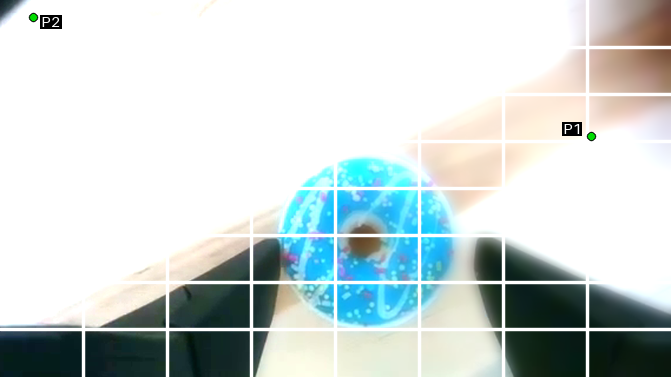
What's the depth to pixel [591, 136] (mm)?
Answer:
118mm
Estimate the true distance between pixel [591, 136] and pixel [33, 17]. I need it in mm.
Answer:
192mm
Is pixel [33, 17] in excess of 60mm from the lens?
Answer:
Yes
